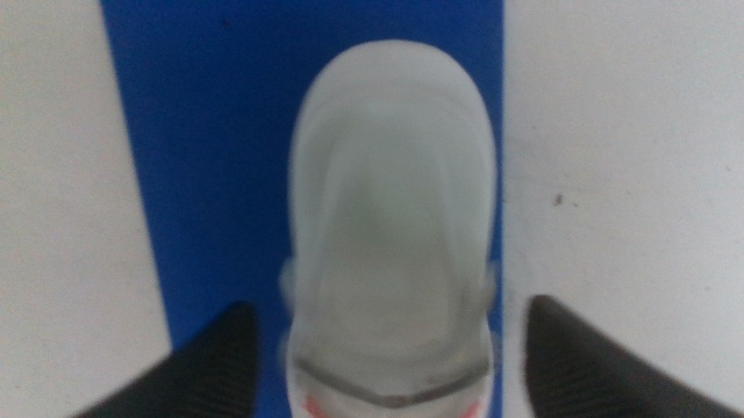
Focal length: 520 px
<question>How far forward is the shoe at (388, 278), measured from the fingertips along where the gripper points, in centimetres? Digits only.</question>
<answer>2.1</answer>
